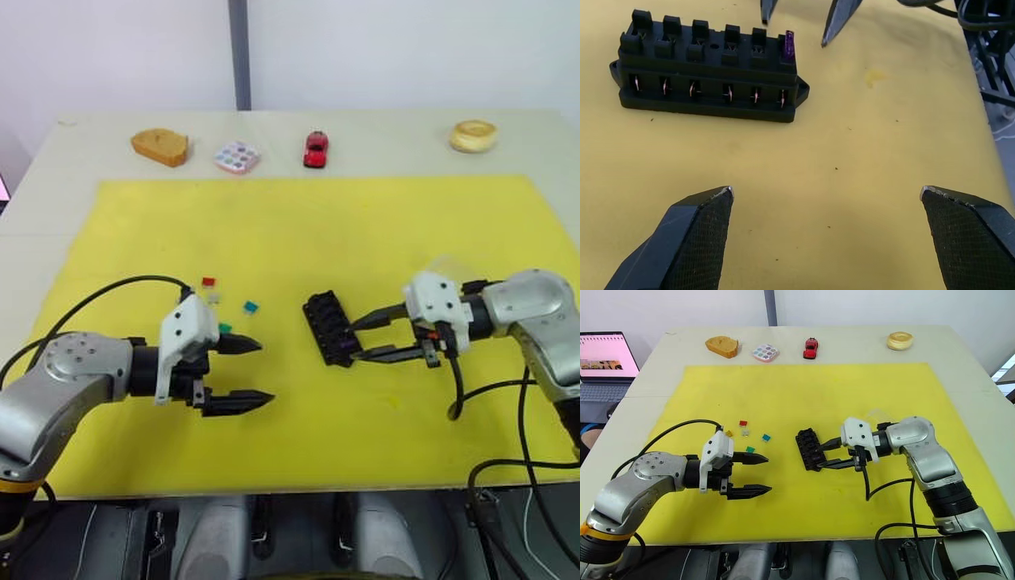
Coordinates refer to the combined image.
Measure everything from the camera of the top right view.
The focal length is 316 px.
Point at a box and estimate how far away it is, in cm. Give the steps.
Position in the image: (707, 78)
Edge pixels: (618, 57), (797, 74)
Apparent size = √((797 − 618)² + (74 − 57)²) = 180 px
Real size ≈ 8.5 cm
Depth = focal length × real size ÷ apparent size = 316 × 8.5 ÷ 180 = 14.9 cm
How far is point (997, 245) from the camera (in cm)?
6.6
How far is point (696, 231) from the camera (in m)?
0.071
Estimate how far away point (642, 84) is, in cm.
15.5
